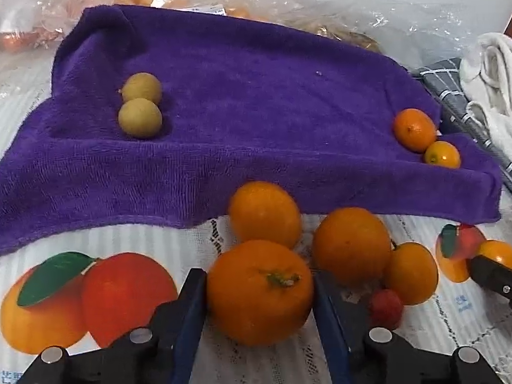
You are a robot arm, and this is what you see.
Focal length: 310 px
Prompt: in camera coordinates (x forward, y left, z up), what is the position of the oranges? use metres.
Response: (0.098, 0.000, -0.031)

